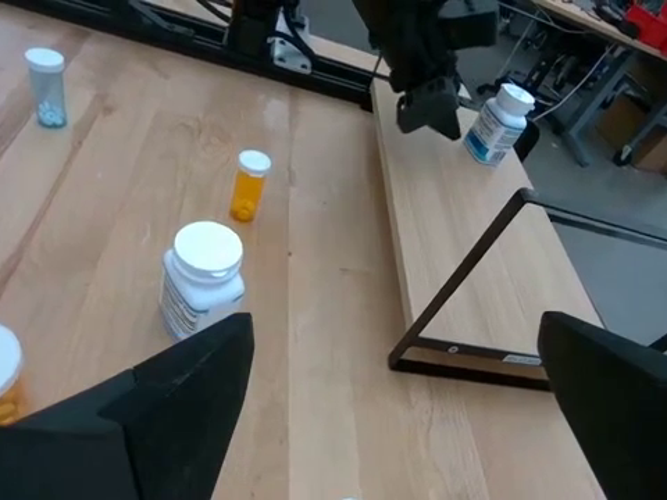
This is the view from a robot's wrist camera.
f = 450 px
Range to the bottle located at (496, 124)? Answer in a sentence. Looking through the camera, the bottle located at (496, 124) is about 0.509 metres away.
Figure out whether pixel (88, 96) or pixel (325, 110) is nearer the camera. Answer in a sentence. Of pixel (325, 110) and pixel (88, 96), the lower depth value goes to pixel (88, 96).
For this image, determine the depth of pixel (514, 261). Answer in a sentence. The image puts pixel (514, 261) at a depth of 0.414 metres.
